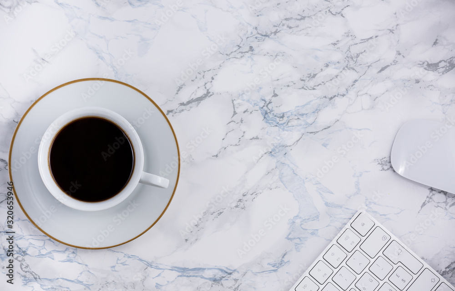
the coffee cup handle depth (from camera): 331 millimetres
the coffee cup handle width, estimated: 9 millimetres
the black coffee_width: 72 millimetres
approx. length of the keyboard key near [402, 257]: 37 millimetres
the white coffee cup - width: 84 millimetres
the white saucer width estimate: 149 millimetres
